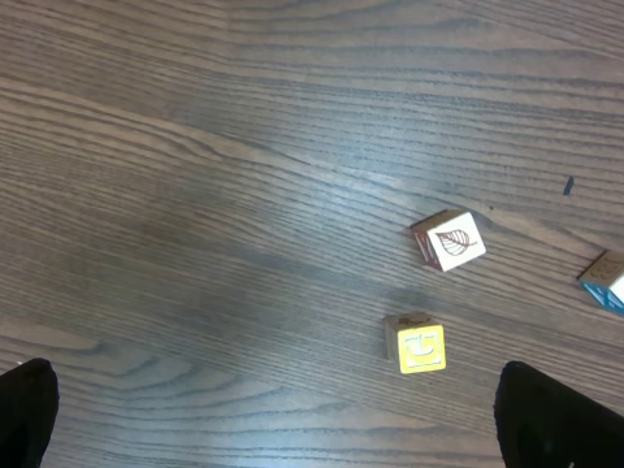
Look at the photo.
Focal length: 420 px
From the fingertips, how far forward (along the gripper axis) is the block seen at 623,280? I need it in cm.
16.2 cm.

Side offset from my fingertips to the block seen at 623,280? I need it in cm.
23.1 cm right.

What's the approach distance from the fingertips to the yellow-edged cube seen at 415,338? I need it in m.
0.145 m.

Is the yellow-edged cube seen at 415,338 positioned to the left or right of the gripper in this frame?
Right.

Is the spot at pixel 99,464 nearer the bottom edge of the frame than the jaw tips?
Yes.

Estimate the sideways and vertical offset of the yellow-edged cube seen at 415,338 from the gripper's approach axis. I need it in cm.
9.4 cm right; 10.8 cm down.

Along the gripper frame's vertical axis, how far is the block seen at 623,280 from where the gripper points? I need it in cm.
7.4 cm down.

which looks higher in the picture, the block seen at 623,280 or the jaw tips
The block seen at 623,280.

